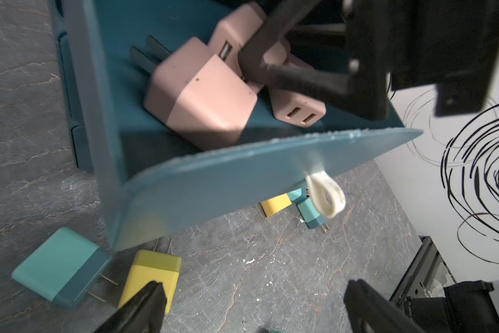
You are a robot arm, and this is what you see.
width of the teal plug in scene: 4.7 cm
